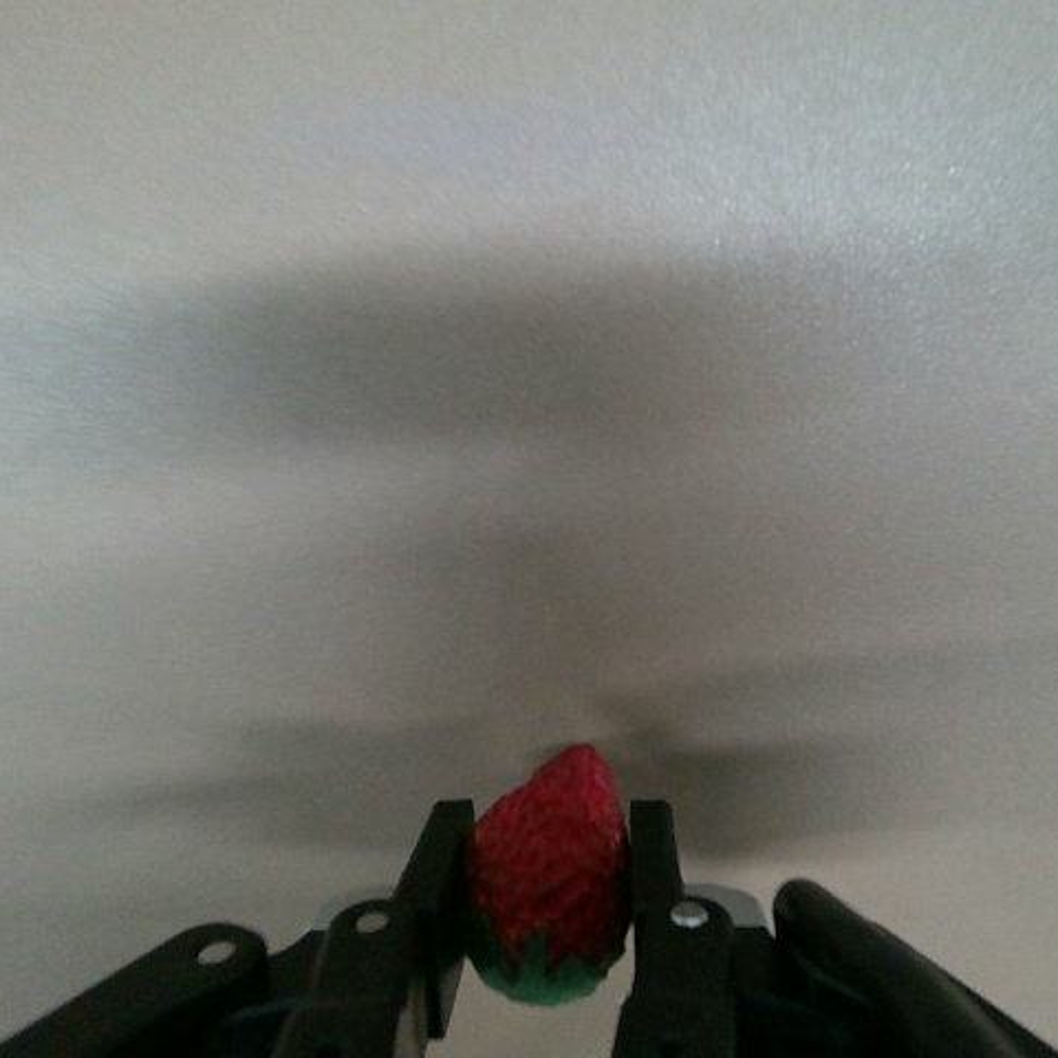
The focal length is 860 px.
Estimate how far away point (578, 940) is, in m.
0.132
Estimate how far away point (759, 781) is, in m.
0.162
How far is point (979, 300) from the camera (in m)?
0.136
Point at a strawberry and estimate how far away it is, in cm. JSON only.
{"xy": [547, 849], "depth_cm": 13.8}
